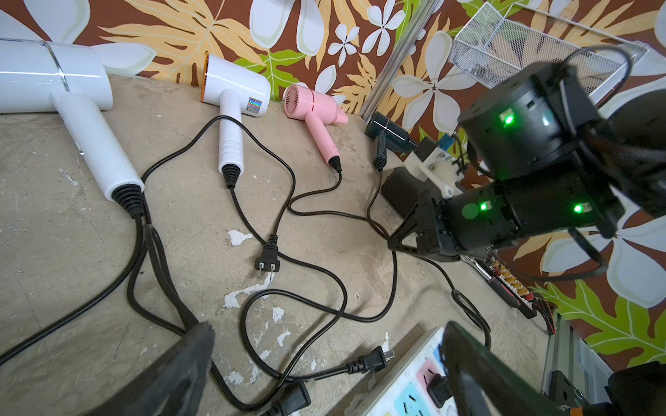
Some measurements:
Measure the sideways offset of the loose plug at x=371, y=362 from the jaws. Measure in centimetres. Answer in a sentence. For the fingers to line up with the loose plug at x=371, y=362, the hand should shift 4 cm right.
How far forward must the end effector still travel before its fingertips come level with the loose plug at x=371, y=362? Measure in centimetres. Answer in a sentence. Measured along the approach axis, the fingertips are short of the loose plug at x=371, y=362 by 9 cm.
